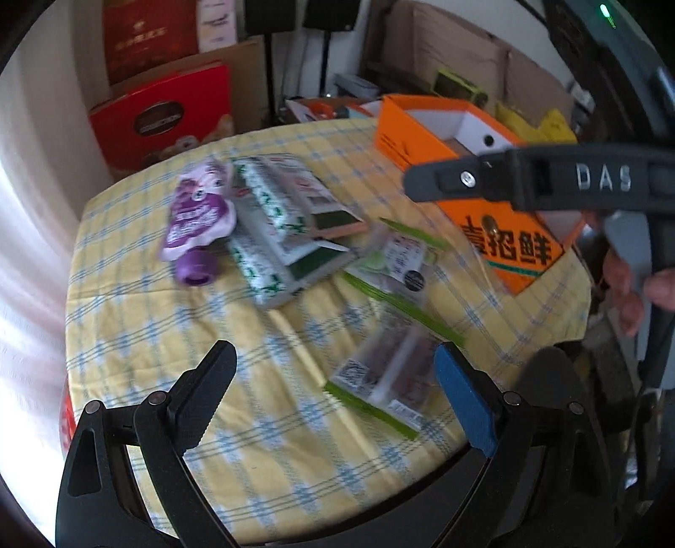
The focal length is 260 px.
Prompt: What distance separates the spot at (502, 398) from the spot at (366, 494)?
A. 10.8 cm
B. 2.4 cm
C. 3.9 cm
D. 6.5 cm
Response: A. 10.8 cm

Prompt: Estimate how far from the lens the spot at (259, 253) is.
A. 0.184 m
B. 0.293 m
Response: A. 0.184 m

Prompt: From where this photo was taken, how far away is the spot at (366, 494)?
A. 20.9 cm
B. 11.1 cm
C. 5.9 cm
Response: B. 11.1 cm

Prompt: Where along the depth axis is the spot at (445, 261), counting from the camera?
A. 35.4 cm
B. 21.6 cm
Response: B. 21.6 cm

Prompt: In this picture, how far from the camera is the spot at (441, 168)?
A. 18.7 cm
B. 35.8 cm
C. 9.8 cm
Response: C. 9.8 cm

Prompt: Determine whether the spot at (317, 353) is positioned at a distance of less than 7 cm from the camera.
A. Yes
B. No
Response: B. No

